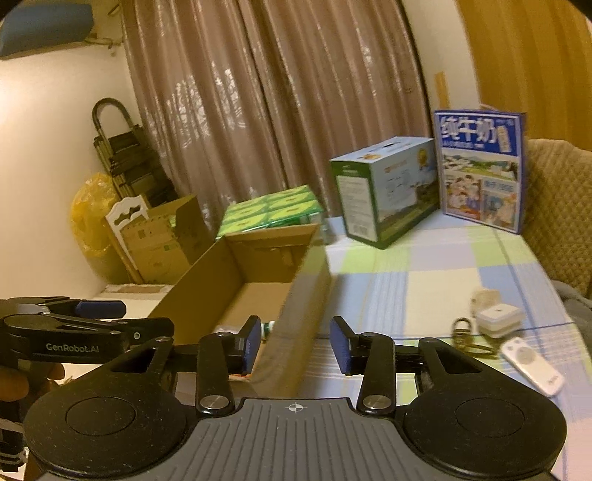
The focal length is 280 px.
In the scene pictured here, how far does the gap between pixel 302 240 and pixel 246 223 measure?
0.710ft

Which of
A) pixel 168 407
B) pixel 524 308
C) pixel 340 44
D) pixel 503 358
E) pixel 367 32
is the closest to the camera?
pixel 168 407

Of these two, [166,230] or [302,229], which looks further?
[166,230]

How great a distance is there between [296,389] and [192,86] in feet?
5.91

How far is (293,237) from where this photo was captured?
524mm

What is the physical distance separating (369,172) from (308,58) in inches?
47.32

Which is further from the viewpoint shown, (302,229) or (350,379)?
(302,229)

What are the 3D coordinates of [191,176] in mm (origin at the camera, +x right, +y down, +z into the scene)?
(-746, -569, 1829)

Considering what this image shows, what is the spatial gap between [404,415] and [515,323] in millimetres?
367

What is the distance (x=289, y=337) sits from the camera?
0.33 metres

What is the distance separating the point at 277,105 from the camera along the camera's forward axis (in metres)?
1.36

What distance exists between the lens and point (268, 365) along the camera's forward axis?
274mm

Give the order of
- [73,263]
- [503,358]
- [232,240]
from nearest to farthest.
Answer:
[503,358] < [232,240] < [73,263]

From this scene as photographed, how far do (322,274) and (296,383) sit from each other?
0.21 meters

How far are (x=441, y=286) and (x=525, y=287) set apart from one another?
172mm

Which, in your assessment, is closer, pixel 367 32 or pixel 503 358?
pixel 503 358

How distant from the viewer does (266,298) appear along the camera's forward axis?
562 millimetres

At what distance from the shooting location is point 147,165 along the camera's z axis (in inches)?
70.34

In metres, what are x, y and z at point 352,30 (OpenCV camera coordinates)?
(0.293, -1.181, 1.070)

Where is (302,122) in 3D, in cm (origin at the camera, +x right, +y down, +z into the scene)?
(3.8, -74.2, 141.5)

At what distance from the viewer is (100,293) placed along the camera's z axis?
4.772 feet

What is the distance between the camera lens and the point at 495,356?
0.974ft

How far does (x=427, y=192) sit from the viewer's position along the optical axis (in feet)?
2.15
